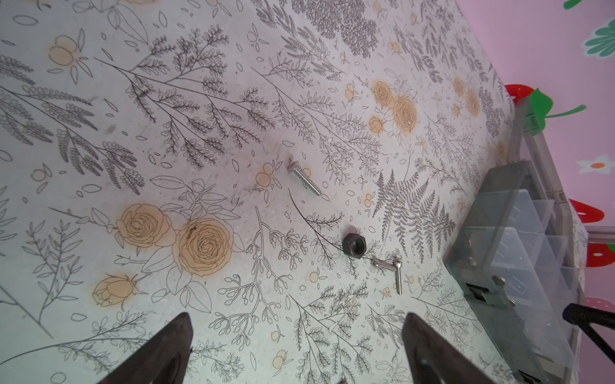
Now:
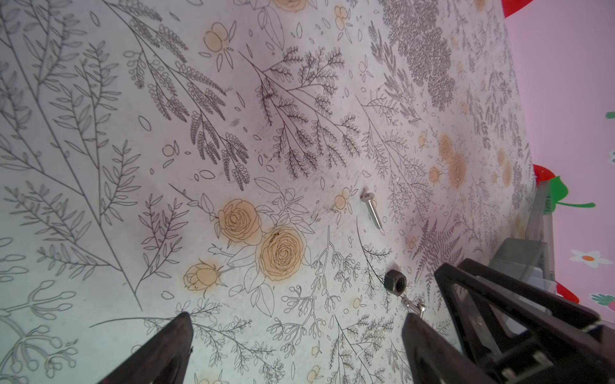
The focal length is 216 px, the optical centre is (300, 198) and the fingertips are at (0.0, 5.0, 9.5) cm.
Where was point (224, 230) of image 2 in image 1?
[128, 238]
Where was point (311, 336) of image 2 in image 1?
[265, 322]
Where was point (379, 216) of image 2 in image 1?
[315, 183]
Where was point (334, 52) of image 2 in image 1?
[213, 30]
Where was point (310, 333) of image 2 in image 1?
[264, 319]
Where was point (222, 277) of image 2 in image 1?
[139, 285]
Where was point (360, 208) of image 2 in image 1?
[290, 180]
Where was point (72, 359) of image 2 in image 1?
out of view
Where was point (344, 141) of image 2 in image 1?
[250, 117]
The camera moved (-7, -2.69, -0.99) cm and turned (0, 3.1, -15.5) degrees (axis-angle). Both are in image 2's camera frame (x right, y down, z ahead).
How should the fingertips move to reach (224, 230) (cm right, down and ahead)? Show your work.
Match in image 1: (128, 238)
Lens distortion: small
Corrected for the turn = (128, 238) rotated by (0, -3.1, 15.5) degrees = (103, 189)
Shift in x = 103 - 224 = -121 px
Pixels from centre = 103 - 300 = -197 px
Depth = (focal length * move right - pixels from centre * move ahead) / shift = (216 * (-7) - (-197) * (-0.99)) / (-121) = (-1512 - 195.03) / (-121) = -1707.03 / (-121) = 14.1 cm
Right of the camera ≈ -4.9 cm
Down from the camera ≈ 1.9 cm
From the fingertips = (right, down, depth) - fingertips = (-4.9, 1.9, 14.1) - (0.0, 5.0, 9.5) = (-4.9, -3.1, 4.6) cm
Between the fingers? no
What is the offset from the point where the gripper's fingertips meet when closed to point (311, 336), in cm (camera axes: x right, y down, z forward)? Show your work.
Match in image 1: (265, 322)
Lens distortion: small
Corrected for the turn = (265, 322) rotated by (0, -3.1, 15.5) degrees = (221, 308)
Shift in x = 221 - 311 = -90 px
Pixels from centre = 221 - 300 = -79 px
Depth = (focal length * move right - pixels from centre * move ahead) / shift = (216 * (-7) - (-79) * (-0.99)) / (-90) = (-1512 - 78.21) / (-90) = -1590.21 / (-90) = 17.7 cm
Right of the camera ≈ 0.9 cm
Down from the camera ≈ 10.6 cm
From the fingertips = (right, down, depth) - fingertips = (0.9, 10.6, 17.7) - (0.0, 5.0, 9.5) = (0.9, 5.6, 8.2) cm
Between the fingers? no
